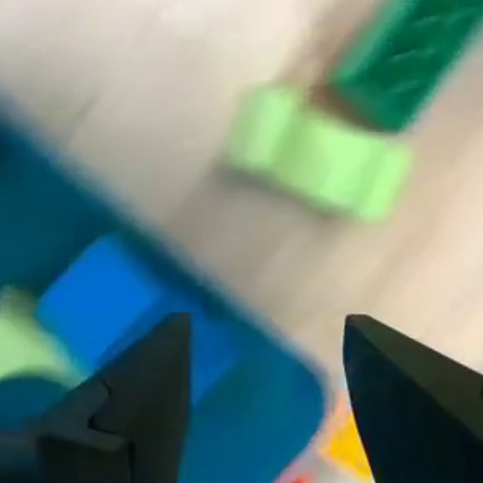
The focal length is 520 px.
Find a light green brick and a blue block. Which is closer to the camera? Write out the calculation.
Light green brick: pixel (321, 155), depth ~ 19.6 cm
Blue block: pixel (97, 300), depth ~ 14.3 cm
Depths: 14.3 < 19.6
Closer to the camera: blue block
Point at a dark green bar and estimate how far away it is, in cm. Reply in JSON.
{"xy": [421, 33], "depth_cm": 18.7}
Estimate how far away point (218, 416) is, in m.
0.20
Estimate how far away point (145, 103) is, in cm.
18.6
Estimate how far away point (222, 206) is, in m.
0.21
